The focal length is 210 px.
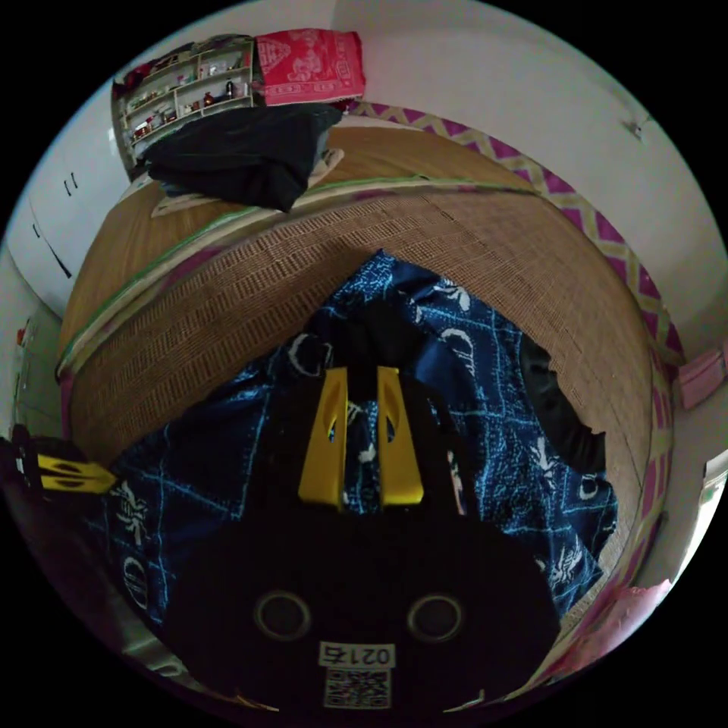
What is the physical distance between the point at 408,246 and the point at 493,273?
144mm

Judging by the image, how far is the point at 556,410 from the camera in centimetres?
20.6

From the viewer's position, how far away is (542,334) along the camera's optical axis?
25.2 centimetres

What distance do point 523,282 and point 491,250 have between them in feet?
0.262

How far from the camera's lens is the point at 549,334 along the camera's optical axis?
10.11 inches

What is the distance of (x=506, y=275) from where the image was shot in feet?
0.945

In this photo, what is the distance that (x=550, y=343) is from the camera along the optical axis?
249 mm

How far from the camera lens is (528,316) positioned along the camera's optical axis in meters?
0.260

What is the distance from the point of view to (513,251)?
1.075ft

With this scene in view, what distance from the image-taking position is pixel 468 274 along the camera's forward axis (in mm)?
269

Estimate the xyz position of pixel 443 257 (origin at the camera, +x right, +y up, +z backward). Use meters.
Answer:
(0.109, 0.161, -0.271)

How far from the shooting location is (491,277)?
277 mm

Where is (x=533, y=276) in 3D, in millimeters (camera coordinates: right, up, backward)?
(314, 176, -309)

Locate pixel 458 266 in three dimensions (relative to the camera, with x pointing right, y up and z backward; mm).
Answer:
(131, 148, -271)
